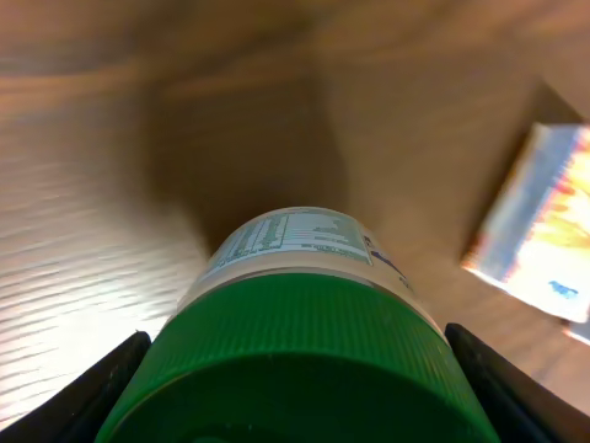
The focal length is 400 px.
The z-distance from the camera to the surface at [307, 108] is 15.6 cm.
The z-distance from the camera to the surface at [35, 57] is 12.6 cm.
The z-distance from the camera to the round green cap at [295, 323] is 6.2 cm.
The z-distance from the camera to the surface at [444, 378] is 6.2 cm.
